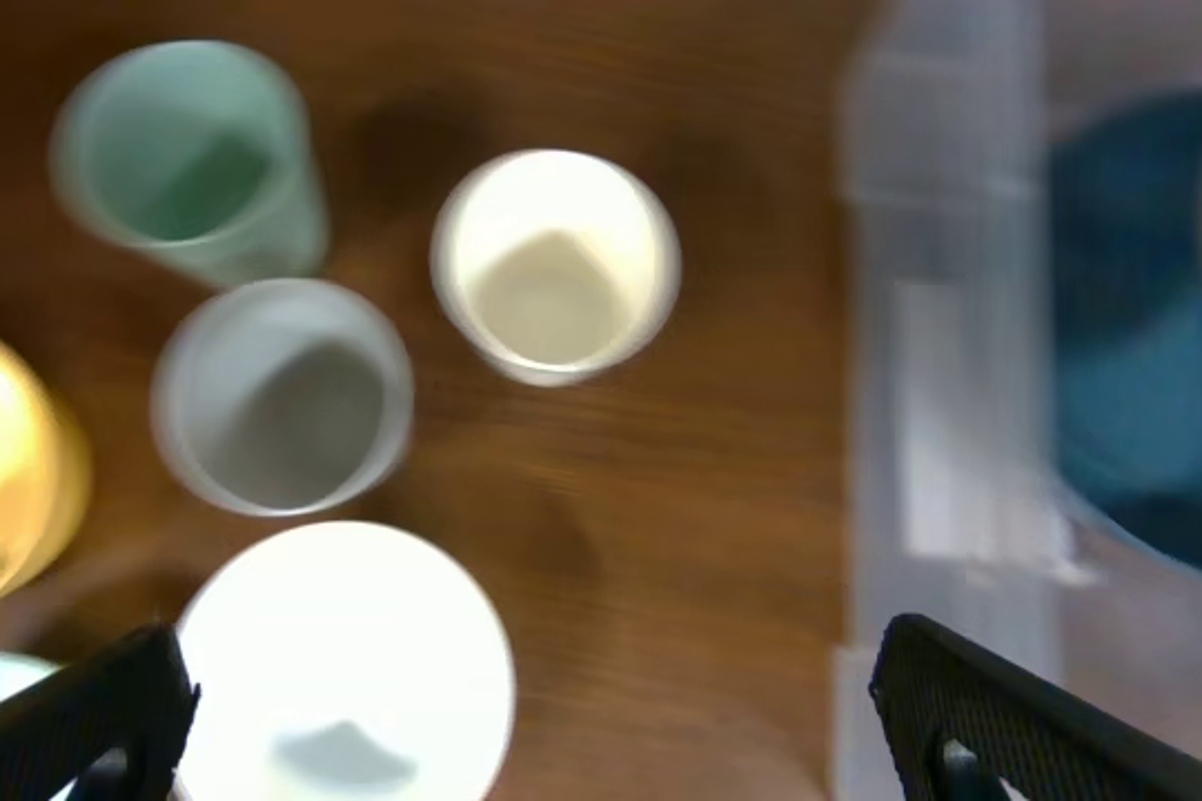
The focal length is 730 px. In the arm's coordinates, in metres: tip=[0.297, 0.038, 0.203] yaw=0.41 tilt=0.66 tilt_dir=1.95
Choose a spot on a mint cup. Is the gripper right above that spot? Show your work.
Mint cup: at (179, 159)
Spot straight below the gripper: (522, 585)
Offset right in the image ≈ -0.143 m
Offset up in the image ≈ 0.169 m
Image right, in the arm's axes = (cos(yaw), sin(yaw)) = (cos(0.41), sin(0.41)) = (0.917, 0.399)
Image up, in the arm's axes = (-sin(yaw), cos(yaw)) = (-0.399, 0.917)
Move = offset right * image right + offset up * image up = -0.143 * (0.917, 0.399) + 0.169 * (-0.399, 0.917) = (-0.199, 0.098) m
Goal = tip + move = (0.297, 0.038) + (-0.199, 0.098) = (0.098, 0.136) m
Length of the move = sqrt((-0.199)^2 + 0.098^2) = 0.222 m
Lined up (within 0.02 m)? 0.222 >= 0.02, so no
